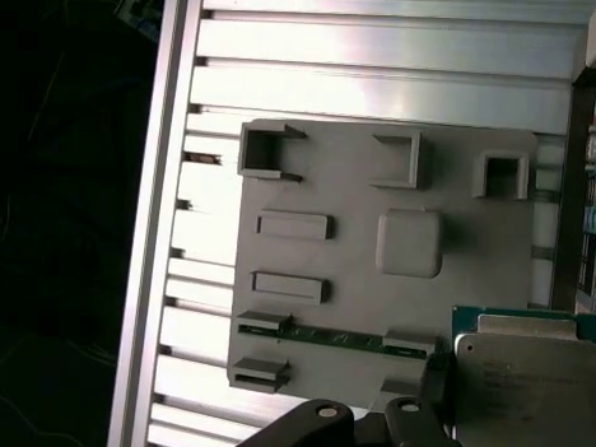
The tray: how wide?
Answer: Maybe 20.8 centimeters.
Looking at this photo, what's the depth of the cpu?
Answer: The camera is 12.0 centimeters from the cpu.
